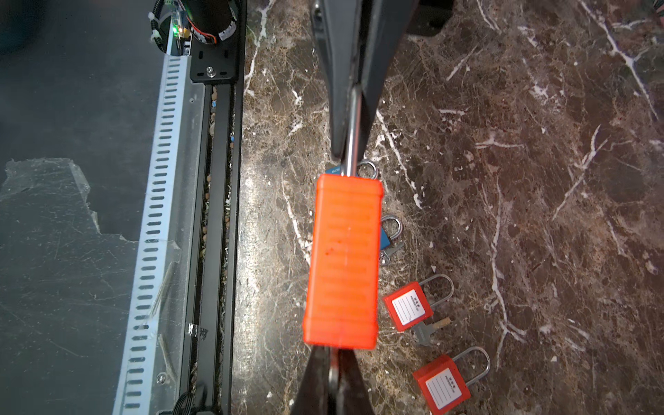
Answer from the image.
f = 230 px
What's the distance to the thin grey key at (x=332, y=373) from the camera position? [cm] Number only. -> 7.2
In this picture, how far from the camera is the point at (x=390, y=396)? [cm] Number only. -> 26.9
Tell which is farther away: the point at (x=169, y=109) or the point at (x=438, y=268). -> point at (x=169, y=109)
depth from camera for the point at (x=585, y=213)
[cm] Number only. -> 31.7
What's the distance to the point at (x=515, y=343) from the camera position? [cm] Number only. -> 28.0
